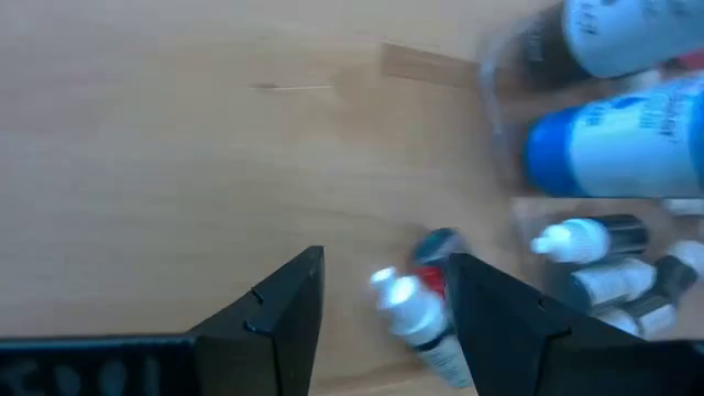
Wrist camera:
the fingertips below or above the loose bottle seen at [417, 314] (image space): Above.
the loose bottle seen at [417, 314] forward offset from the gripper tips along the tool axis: 0.7 centimeters.
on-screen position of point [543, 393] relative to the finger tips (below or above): Below.
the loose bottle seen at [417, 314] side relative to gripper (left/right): Right.
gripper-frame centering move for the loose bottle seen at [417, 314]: 1.2 centimeters to the right / 2.3 centimeters down.
